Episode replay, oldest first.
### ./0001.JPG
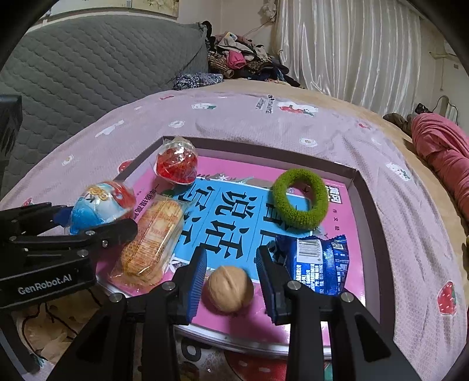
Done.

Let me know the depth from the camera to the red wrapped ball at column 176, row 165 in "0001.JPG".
18.6 cm
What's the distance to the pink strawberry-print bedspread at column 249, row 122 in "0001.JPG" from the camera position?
35.1 cm
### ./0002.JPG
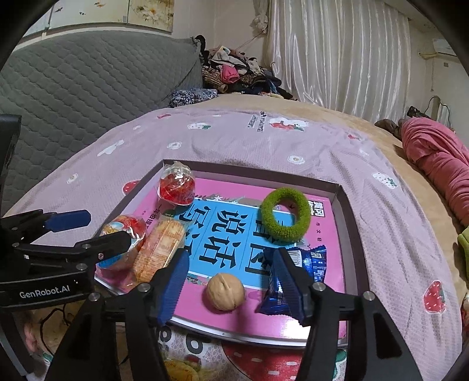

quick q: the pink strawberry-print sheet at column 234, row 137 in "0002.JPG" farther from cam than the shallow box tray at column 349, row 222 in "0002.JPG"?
yep
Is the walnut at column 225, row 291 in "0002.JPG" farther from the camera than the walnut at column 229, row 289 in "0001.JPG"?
yep
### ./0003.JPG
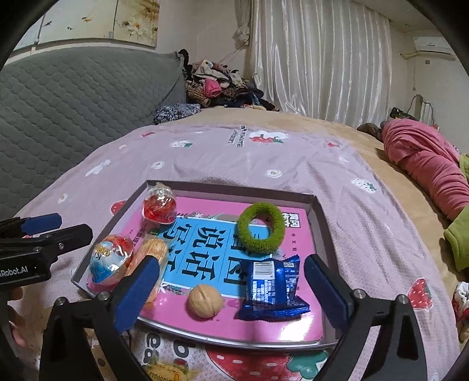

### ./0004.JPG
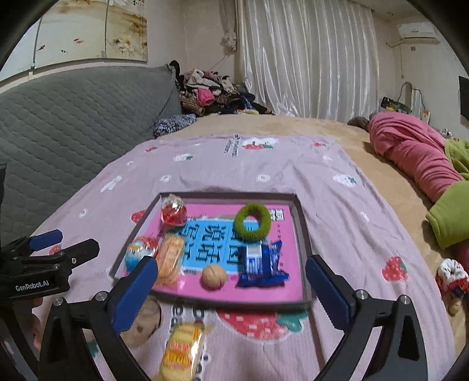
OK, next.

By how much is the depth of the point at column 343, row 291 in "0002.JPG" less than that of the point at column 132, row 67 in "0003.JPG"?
55.5 cm
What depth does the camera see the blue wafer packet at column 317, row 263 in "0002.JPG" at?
15.2 cm
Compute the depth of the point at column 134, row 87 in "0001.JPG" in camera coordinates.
62.6 cm
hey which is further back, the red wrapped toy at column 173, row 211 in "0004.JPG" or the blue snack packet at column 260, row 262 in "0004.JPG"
the red wrapped toy
